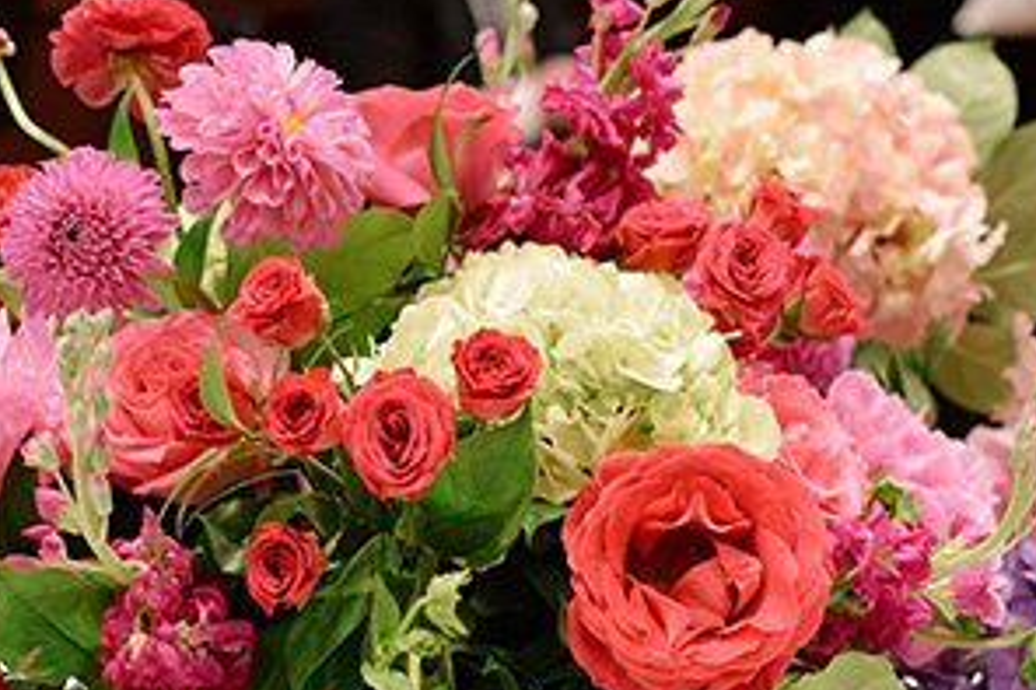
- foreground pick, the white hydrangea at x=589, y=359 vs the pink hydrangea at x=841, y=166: The white hydrangea
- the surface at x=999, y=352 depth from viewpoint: 6.0 feet
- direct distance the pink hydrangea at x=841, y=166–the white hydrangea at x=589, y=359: 1.1 feet
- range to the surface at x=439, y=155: 5.2 feet
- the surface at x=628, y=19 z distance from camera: 5.1 feet
